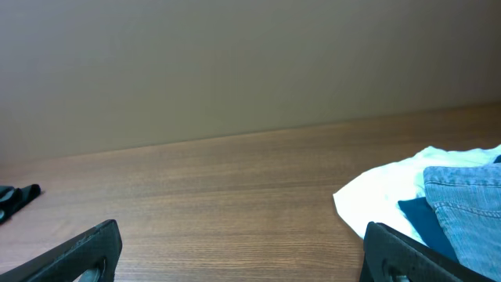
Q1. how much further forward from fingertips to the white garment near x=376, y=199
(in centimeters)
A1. Roughly 20.4 cm.

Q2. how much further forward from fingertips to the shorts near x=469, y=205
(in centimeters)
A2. Roughly 15.8 cm.

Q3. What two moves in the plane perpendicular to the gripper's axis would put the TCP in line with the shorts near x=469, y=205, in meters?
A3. The sideways and vertical offset from the gripper's axis to the shorts near x=469, y=205 is 0.249 m to the right and 0.114 m down.

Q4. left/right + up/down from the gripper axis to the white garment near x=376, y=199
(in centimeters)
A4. Shift 17.0 cm to the right and 14.1 cm down.

